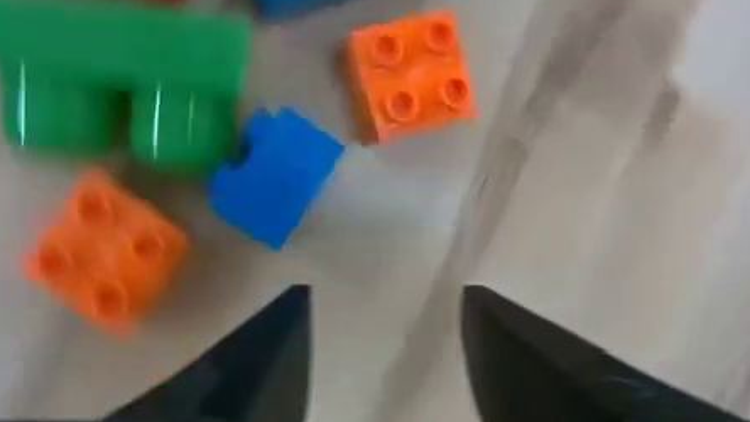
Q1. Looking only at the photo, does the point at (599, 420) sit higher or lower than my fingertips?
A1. lower

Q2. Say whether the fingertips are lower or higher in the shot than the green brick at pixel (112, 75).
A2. lower

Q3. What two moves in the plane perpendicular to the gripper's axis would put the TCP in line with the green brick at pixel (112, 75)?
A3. 6.4 centimetres to the left; 4.2 centimetres up

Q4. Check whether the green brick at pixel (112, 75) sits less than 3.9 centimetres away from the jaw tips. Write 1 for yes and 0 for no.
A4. 0

